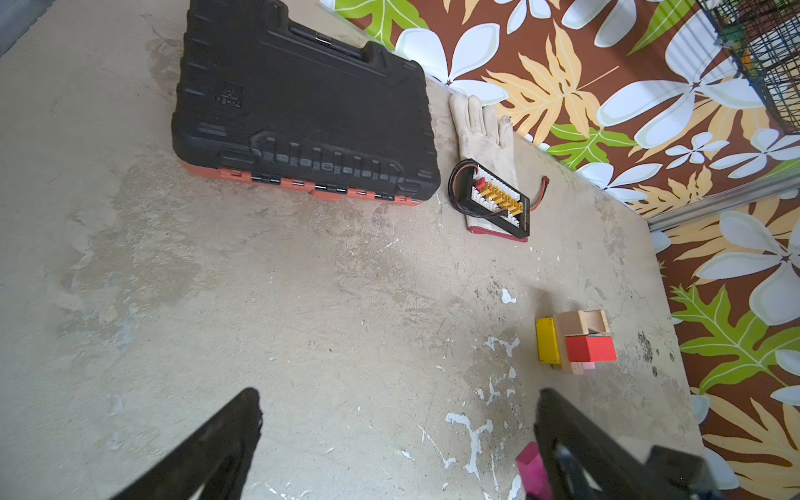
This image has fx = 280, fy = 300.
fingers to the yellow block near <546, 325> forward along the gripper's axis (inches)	10.1
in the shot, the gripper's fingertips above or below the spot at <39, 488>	above
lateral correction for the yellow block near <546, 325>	right
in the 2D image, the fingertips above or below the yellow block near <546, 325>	below
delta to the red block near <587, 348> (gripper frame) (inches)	right by 9.7, down by 7.1, forward by 7.9
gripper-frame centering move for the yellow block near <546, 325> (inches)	right by 8.8, down by 7.7
